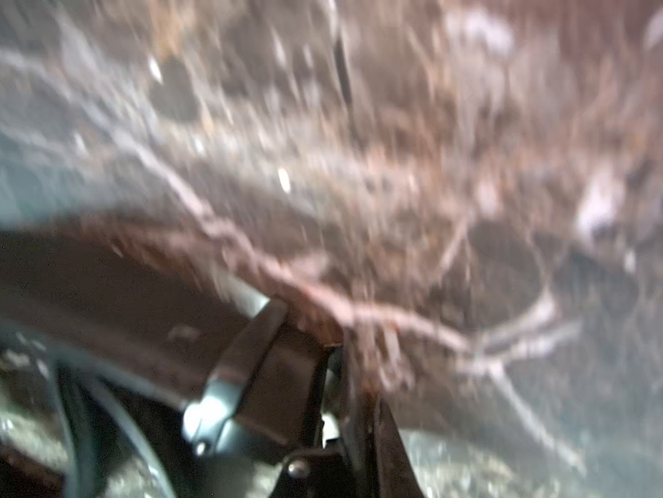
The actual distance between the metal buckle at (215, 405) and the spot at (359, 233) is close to 2 in.
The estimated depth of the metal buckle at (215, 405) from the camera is 3 in.
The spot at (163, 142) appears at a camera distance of 3 in.
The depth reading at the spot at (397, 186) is 3 in.
